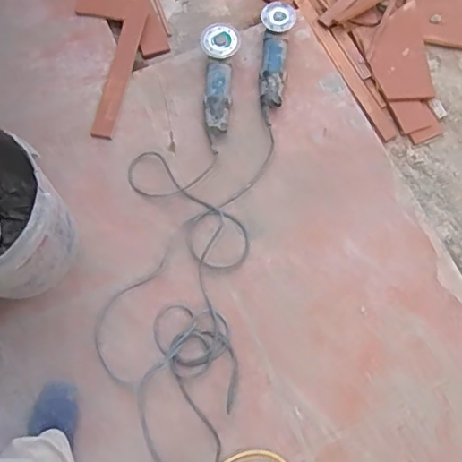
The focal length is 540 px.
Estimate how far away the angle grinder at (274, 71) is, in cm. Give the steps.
Opposite edges: (271, 1), (268, 126)
Real size: about 32.1 cm
Apparent size = sqrt((271 - 268)^2 + (126 - 1)^2) = 125 px
Depth = focal length * real size / apparent size = 540 * 32.1 / 125 = 138.7 cm
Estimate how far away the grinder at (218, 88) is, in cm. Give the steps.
Opposite edges: (215, 23), (215, 153)
Real size: about 32.6 cm
Apparent size = 153 - 23 = 130 px
Depth = focal length * real size / apparent size = 540 * 32.6 / 130 = 135.4 cm
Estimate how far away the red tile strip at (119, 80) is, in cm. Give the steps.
Opposite edges: (140, 6), (100, 138)
Real size: about 35.7 cm
Apparent size = sqrt((140 - 100)^2 + (138 - 6)^2) = 138 px
Depth = focal length * real size / apparent size = 540 * 35.7 / 138 = 139.7 cm
